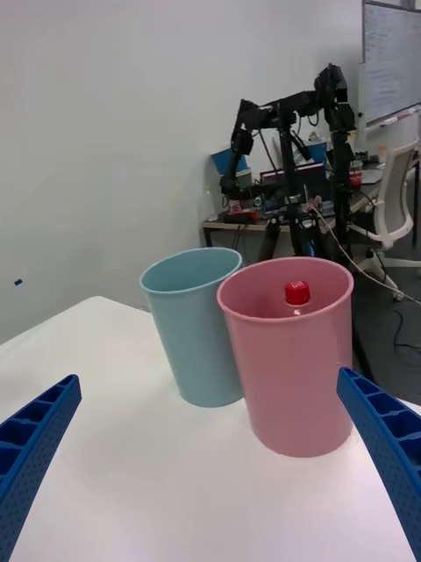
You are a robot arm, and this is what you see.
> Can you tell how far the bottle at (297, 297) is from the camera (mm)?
442 millimetres
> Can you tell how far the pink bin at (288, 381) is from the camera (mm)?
396 millimetres
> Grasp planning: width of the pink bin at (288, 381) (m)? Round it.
0.14 metres
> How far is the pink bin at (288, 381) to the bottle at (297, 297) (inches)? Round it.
4 inches
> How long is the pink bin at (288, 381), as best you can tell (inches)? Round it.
10 inches
